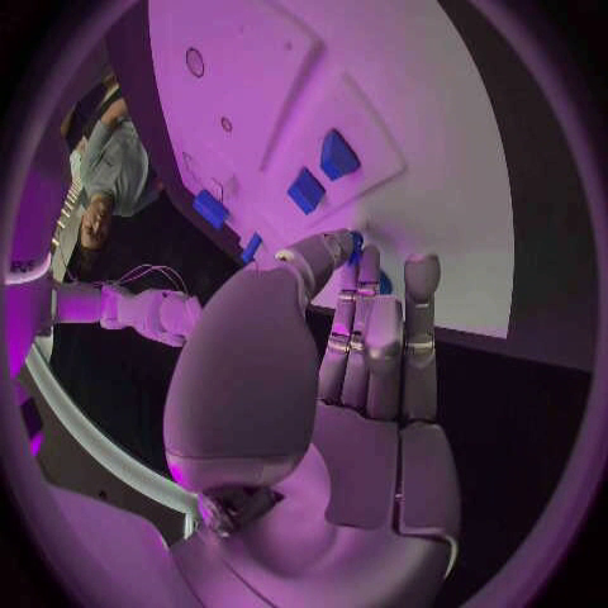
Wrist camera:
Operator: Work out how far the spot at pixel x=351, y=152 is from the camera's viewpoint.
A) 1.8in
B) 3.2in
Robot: B
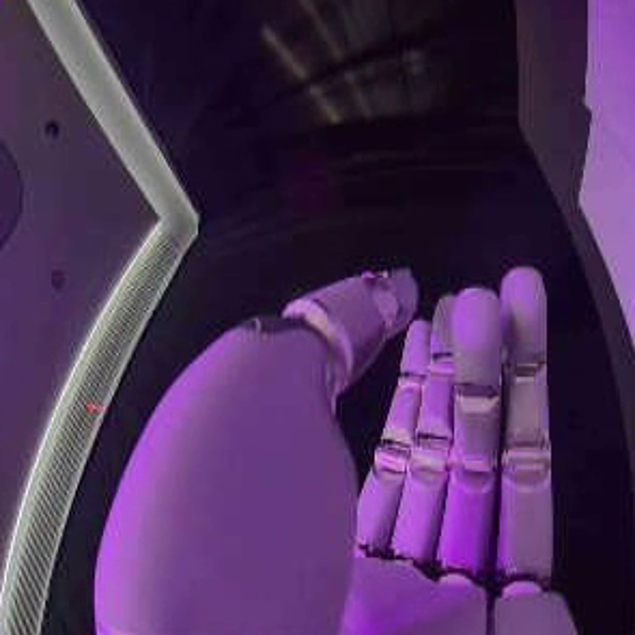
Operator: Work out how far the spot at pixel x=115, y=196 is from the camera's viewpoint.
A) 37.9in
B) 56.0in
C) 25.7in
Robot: B
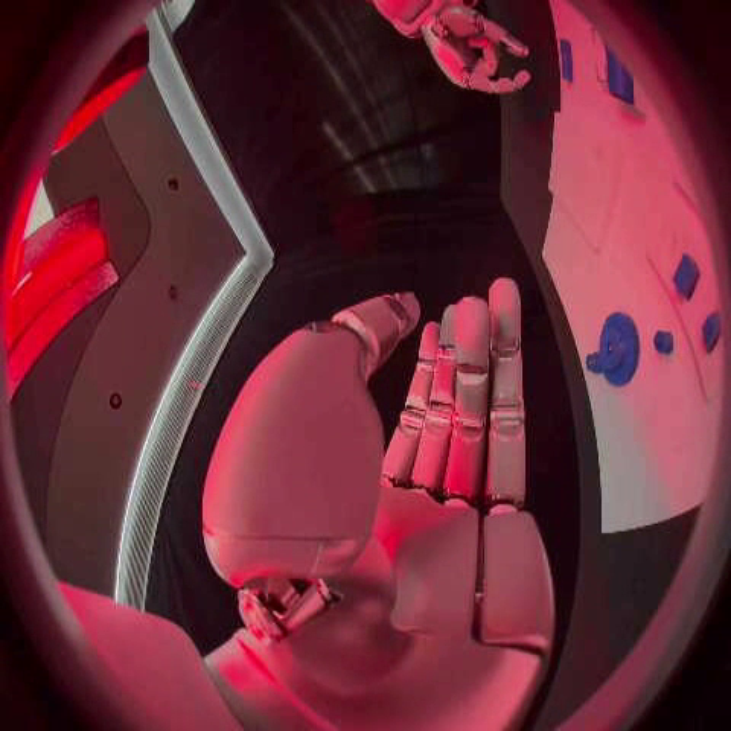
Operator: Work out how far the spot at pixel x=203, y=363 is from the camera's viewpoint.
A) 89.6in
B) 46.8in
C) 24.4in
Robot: B
